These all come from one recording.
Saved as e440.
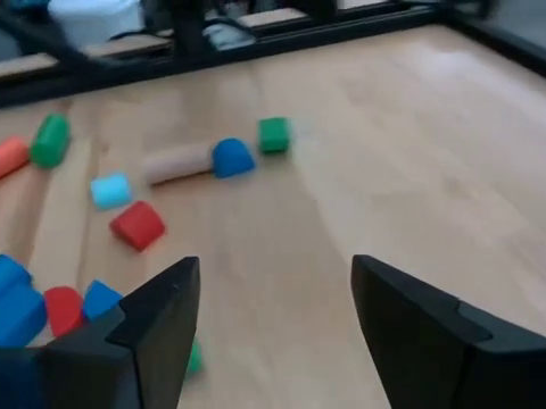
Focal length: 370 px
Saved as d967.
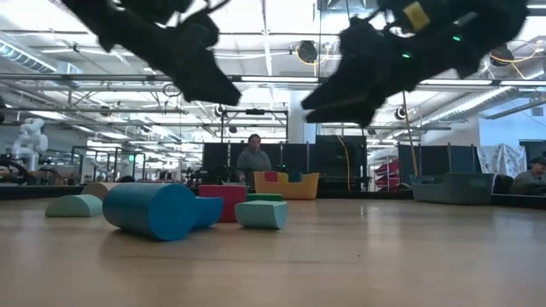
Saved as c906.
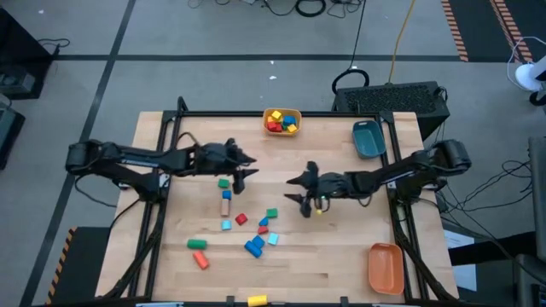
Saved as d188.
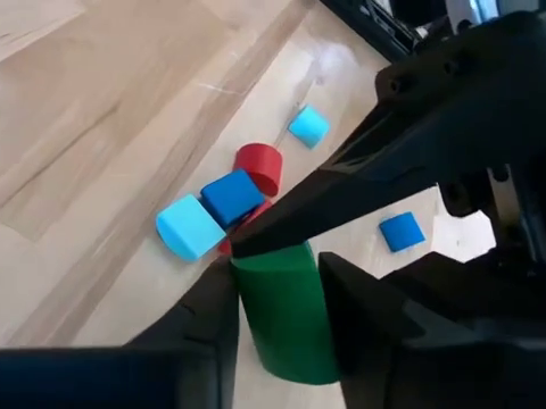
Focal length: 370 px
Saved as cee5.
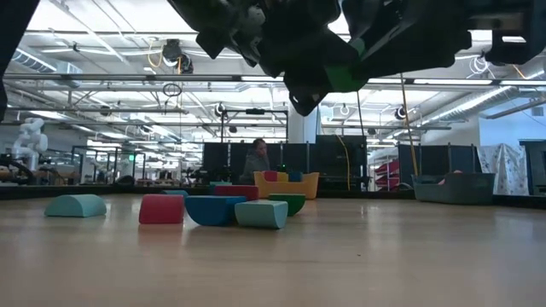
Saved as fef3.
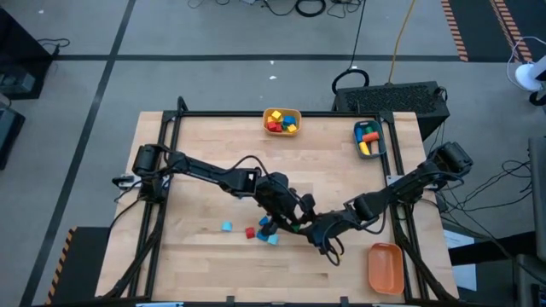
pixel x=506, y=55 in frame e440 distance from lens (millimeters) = 473
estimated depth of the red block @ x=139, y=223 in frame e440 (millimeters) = 277
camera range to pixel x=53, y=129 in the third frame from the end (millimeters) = 220
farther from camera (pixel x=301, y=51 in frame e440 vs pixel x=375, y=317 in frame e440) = pixel x=301, y=51 in frame e440
